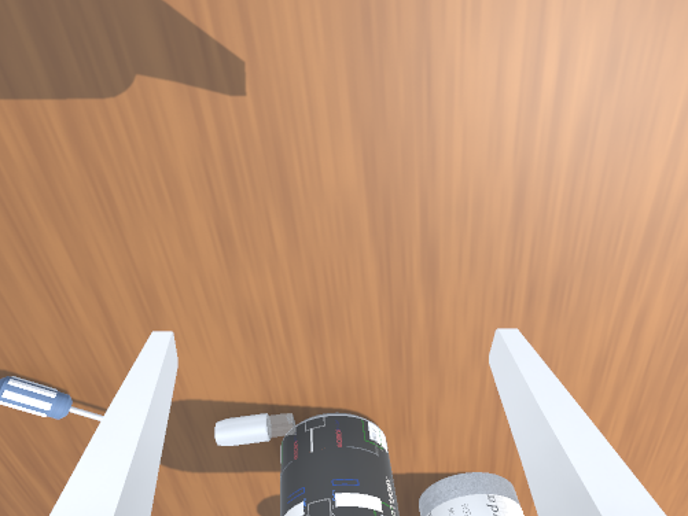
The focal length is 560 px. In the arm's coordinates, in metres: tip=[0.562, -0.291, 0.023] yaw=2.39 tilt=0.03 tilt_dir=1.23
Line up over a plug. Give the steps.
Plug: pixel (253, 428)
Where the gripper would land: (315, 151)
Offset right in the image: about -0.034 m
Offset up in the image: about -0.173 m
Image right, in the arm's axes = (cos(yaw), sin(yaw)) = (cos(2.39), sin(2.39)) = (-0.731, 0.683)
Image up, in the arm's axes = (-sin(yaw), cos(yaw)) = (-0.683, -0.731)
Move = offset right * image right + offset up * image up = -0.034 * (-0.731, 0.683) + (-0.173) * (-0.683, -0.731) = (0.143, 0.103) m
New position = tip + move = (0.562, -0.291) + (0.143, 0.103) = (0.705, -0.188) m
Length of the move = sqrt(0.143^2 + 0.103^2) = 0.176 m
Lined up already (within 0.02 m)? 0.176 >= 0.02, so no
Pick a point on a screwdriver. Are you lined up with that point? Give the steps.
Screwdriver: pixel (36, 398)
Where the gripper would land: (315, 151)
Offset right in the image: about -0.149 m
Offset up in the image: about -0.142 m
Image right, in the arm's axes = (cos(yaw), sin(yaw)) = (cos(2.39), sin(2.39)) = (-0.731, 0.683)
Image up, in the arm's axes = (-sin(yaw), cos(yaw)) = (-0.683, -0.731)
Move = offset right * image right + offset up * image up = -0.149 * (-0.731, 0.683) + (-0.142) * (-0.683, -0.731) = (0.206, 0.002) m
New position = tip + move = (0.562, -0.291) + (0.206, 0.002) = (0.768, -0.289) m
Length of the move = sqrt(0.206^2 + 0.002^2) = 0.206 m
Lined up (within 0.02 m)? 0.206 >= 0.02, so no
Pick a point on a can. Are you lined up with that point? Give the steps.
Can: pixel (337, 476)
Where the gripper would land: (315, 151)
Offset right in the image: about 0.013 m
Offset up in the image: about -0.172 m
Image right, in the arm's axes = (cos(yaw), sin(yaw)) = (cos(2.39), sin(2.39)) = (-0.731, 0.683)
Image up, in the arm's axes = (-sin(yaw), cos(yaw)) = (-0.683, -0.731)
Move = offset right * image right + offset up * image up = 0.013 * (-0.731, 0.683) + (-0.172) * (-0.683, -0.731) = (0.108, 0.135) m
New position = tip + move = (0.562, -0.291) + (0.108, 0.135) = (0.670, -0.156) m
Length of the move = sqrt(0.108^2 + 0.135^2) = 0.173 m
Lined up (within 0.02 m)? 0.173 >= 0.02, so no
